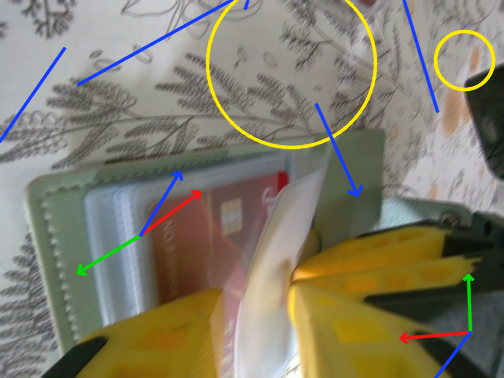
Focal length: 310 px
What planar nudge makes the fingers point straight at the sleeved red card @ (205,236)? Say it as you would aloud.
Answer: left by two centimetres, then up by two centimetres
